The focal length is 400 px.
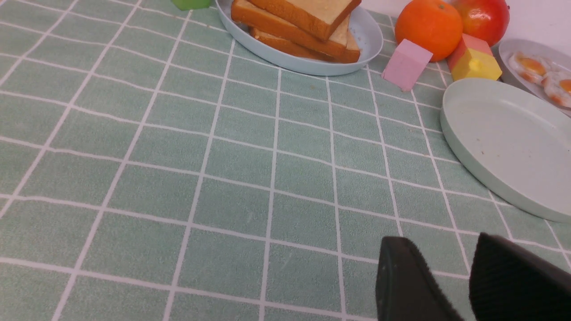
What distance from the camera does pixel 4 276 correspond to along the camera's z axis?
195mm

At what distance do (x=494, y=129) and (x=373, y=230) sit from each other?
21.7cm

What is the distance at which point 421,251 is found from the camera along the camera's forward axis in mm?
282

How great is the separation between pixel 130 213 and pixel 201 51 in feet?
0.63

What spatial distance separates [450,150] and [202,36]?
259 mm

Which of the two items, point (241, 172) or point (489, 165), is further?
point (489, 165)

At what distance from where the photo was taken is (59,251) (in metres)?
0.21

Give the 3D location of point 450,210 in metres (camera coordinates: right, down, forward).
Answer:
(0.129, 0.036, 0.321)

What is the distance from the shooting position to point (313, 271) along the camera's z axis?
9.72 inches

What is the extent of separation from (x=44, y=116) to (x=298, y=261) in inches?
7.61

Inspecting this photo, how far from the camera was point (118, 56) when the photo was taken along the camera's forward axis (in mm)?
334

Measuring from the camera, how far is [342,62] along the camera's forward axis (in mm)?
417

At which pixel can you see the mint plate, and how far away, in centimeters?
(504, 142), 40.5 centimeters

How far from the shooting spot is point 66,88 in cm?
29.3

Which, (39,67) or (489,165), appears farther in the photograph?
(489,165)

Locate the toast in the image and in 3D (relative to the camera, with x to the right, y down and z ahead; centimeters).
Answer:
(308, 17), at (1.8, -13.4, 36.6)

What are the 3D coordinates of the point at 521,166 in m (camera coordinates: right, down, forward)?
(0.222, 0.000, 0.385)

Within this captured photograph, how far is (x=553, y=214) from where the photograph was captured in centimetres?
33.2
